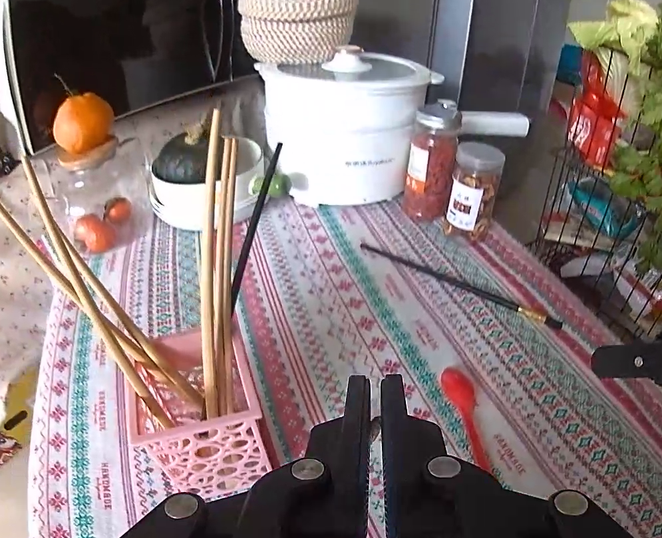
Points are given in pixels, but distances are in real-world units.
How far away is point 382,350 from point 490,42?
682 millimetres

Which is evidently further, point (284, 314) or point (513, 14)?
point (513, 14)

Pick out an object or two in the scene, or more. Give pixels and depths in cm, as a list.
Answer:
- white pot [348, 134]: 48.0 cm
- squash [188, 166]: 47.2 cm
- red spoon [466, 405]: 31.6 cm
- microwave [122, 40]: 49.1 cm
- black chopstick [456, 283]: 44.1 cm
- pink lattice holder [195, 433]: 20.1 cm

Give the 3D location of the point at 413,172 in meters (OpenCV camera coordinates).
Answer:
(0.106, -0.127, 0.516)

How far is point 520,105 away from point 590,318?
34.00 inches

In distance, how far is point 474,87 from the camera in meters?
0.72

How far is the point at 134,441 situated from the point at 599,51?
0.65m

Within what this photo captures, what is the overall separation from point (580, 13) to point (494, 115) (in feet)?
8.20

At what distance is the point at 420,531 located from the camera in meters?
0.06

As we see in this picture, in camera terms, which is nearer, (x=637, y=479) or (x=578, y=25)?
(x=637, y=479)

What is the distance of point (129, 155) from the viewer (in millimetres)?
498

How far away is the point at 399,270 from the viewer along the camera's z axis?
0.47 m

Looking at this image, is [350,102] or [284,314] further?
[350,102]

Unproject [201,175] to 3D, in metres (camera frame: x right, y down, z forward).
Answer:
(-0.161, -0.114, 0.476)

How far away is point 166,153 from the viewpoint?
1.575ft

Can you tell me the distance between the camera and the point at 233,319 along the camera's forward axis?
1.313 ft

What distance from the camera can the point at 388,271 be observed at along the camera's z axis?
0.46 metres

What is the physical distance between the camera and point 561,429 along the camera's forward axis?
292 mm
